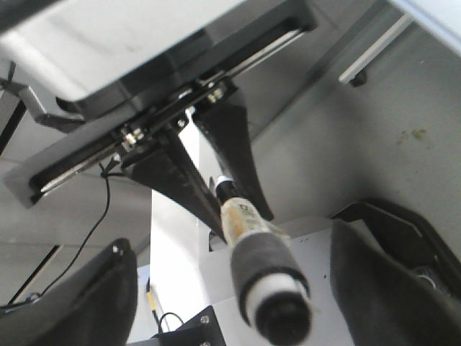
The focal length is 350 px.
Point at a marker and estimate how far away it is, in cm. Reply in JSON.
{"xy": [266, 273], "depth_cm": 10.3}
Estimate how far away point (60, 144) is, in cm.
15.5
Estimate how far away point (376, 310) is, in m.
0.09
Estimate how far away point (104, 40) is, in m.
0.09
